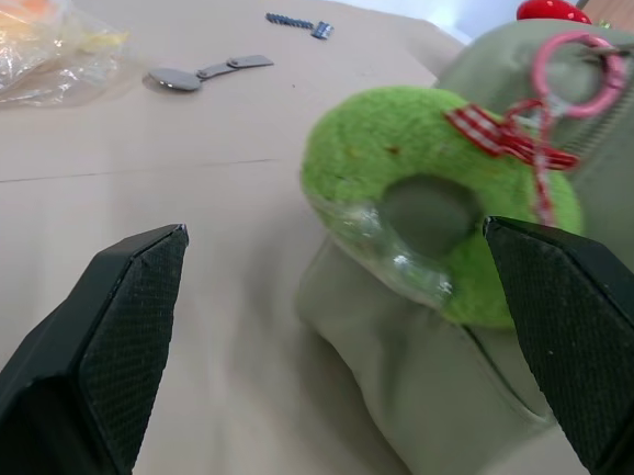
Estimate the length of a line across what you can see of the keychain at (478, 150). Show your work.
True span ≈ 6.2 cm
Endpoints: (391, 87), (581, 226)
Span in the image = √((581 − 391)² + (226 − 87)²) = 235 px
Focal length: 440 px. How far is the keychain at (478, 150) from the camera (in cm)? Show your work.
Depth = focal length × true span / span in the image = 440 × 6.2 / 235 = 11.6 cm
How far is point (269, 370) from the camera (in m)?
0.182
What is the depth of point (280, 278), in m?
0.221
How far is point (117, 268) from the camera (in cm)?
7.3
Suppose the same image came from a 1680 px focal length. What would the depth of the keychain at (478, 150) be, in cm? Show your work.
Depth = focal length × true span / span in the image = 1680 × 6.2 / 235 = 44.3 cm
